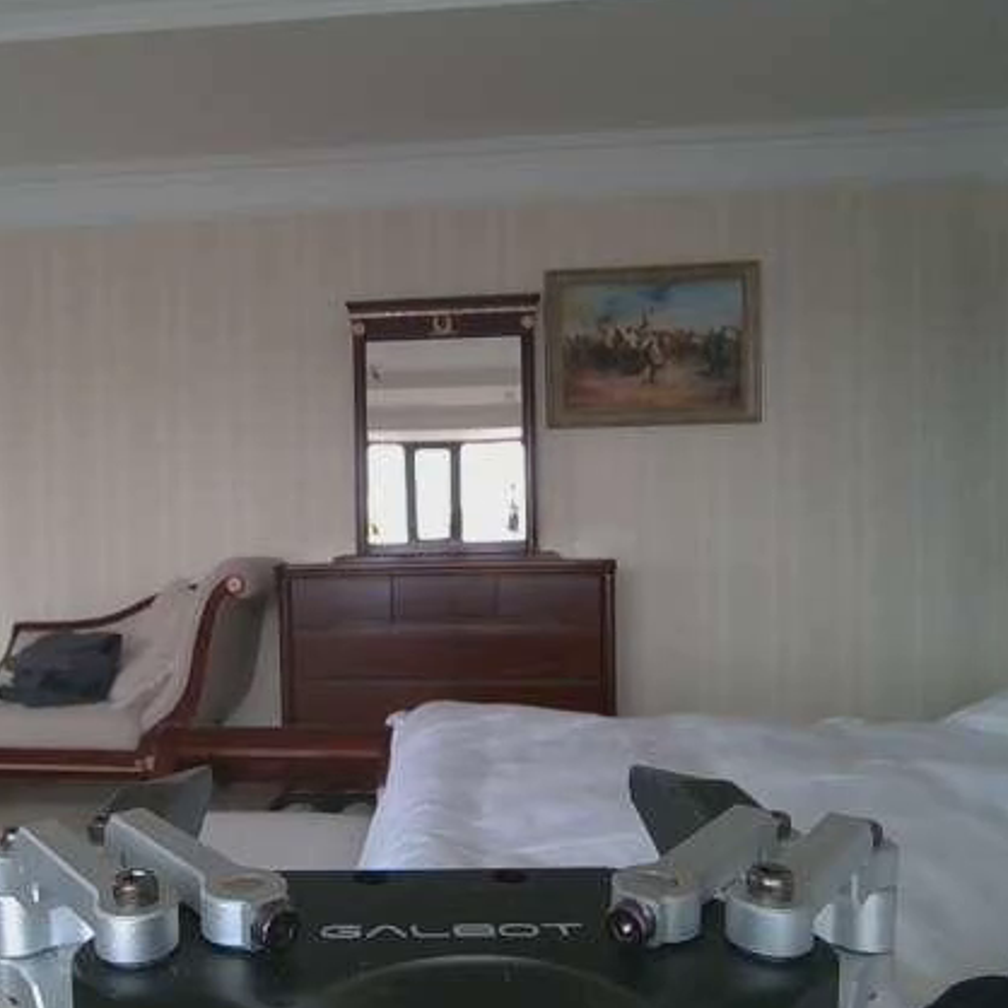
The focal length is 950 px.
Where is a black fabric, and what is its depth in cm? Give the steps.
Location: (68, 666)
Endpoints: (10, 669), (116, 669)
Size in pixels = 116 − 10 = 106 px
True size ≈ 37.3 cm
Depth = focal length × true size / size in pixels = 950 × 37.3 / 106 = 334.3 cm
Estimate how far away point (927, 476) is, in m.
3.527
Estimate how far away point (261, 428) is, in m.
3.776
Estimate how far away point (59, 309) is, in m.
3.847
